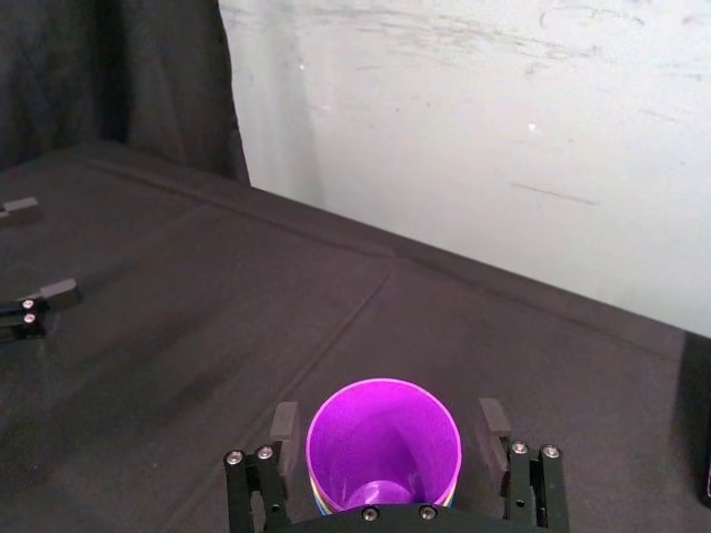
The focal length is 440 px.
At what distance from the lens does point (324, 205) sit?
0.913 metres

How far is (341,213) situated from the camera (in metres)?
0.898

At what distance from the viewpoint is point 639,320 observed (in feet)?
1.203

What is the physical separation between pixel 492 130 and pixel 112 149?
57.7 cm

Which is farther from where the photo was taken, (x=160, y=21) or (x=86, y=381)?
(x=160, y=21)

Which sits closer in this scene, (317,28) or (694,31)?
(694,31)

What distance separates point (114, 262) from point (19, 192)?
0.253 meters

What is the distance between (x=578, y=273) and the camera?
0.668m

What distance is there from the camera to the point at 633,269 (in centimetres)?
61.4

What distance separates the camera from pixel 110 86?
2.292 ft

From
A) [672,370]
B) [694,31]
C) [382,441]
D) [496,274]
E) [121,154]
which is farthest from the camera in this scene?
[121,154]

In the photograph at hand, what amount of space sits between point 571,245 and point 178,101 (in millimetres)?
691

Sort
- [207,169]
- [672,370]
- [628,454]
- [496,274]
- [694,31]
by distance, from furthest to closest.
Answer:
1. [207,169]
2. [694,31]
3. [496,274]
4. [672,370]
5. [628,454]

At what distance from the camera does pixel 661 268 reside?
1.939ft

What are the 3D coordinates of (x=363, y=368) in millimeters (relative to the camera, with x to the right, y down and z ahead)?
(3, 74, 340)

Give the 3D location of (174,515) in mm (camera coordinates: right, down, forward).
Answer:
(-111, 146, 260)

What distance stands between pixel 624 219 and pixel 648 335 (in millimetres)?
288

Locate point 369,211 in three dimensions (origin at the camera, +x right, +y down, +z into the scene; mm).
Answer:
(19, -120, 850)

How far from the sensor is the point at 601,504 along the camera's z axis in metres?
0.258

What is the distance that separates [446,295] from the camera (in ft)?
1.307

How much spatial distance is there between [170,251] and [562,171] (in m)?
0.511

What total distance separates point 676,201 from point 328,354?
1.581ft

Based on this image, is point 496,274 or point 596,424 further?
point 496,274
